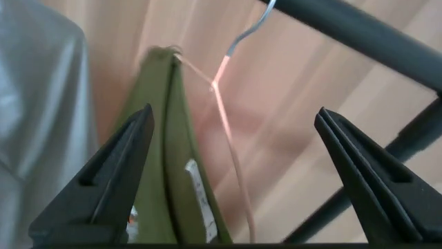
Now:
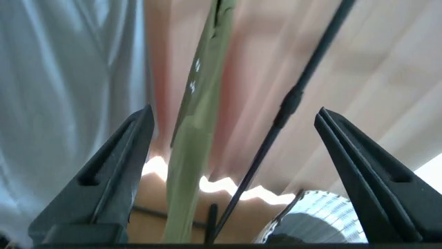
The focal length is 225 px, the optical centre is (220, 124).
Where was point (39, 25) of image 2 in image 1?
out of view
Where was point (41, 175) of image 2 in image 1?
out of view
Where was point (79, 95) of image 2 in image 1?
out of view
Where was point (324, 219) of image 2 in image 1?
out of view
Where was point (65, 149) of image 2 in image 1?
out of view
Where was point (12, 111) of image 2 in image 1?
out of view
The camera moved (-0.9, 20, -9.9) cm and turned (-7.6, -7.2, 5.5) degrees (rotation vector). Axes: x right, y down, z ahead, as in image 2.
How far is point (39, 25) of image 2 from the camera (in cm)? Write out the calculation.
Match in image 1: out of view, so can't triangulate
Depth ~ 34.6 cm
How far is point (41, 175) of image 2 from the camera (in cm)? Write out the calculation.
Match in image 1: out of view, so can't triangulate
Depth ~ 51.4 cm
